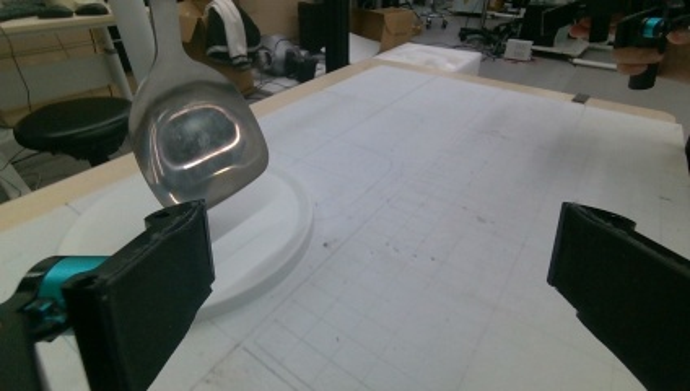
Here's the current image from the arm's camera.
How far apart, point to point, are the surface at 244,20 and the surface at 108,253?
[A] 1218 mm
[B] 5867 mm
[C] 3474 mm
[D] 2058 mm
D
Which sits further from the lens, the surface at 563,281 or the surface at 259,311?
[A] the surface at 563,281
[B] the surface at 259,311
B
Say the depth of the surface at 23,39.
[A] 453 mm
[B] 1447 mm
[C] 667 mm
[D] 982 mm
B
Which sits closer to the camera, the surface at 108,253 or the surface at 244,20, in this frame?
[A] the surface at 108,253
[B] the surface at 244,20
A
